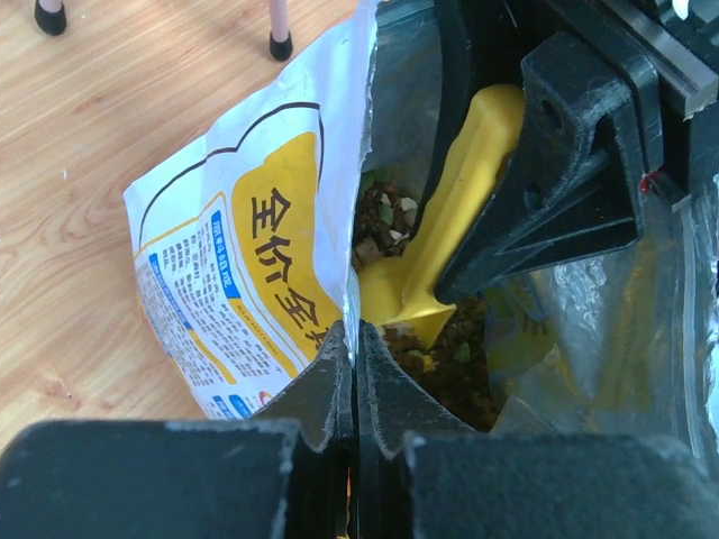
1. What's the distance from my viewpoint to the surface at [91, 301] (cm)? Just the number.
35.3
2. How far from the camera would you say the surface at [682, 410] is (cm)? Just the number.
15.3
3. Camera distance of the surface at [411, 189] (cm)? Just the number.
31.3
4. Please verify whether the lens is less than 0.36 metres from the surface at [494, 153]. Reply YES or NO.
YES.
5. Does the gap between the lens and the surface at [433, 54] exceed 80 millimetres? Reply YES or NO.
YES.
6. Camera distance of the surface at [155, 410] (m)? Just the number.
0.359
